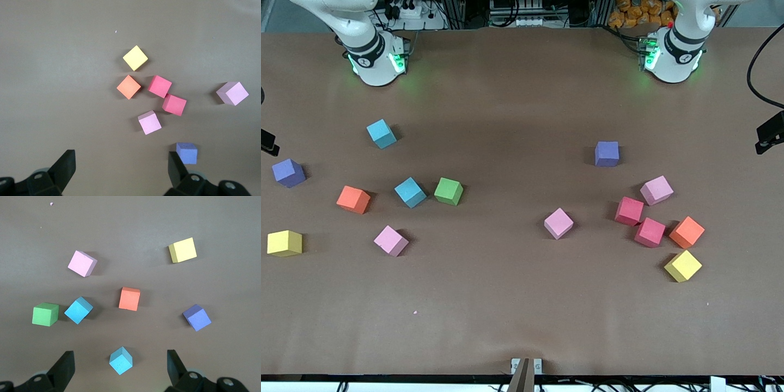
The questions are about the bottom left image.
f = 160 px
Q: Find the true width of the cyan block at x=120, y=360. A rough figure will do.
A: approx. 8 cm
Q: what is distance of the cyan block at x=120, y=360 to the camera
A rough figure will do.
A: approx. 56 cm
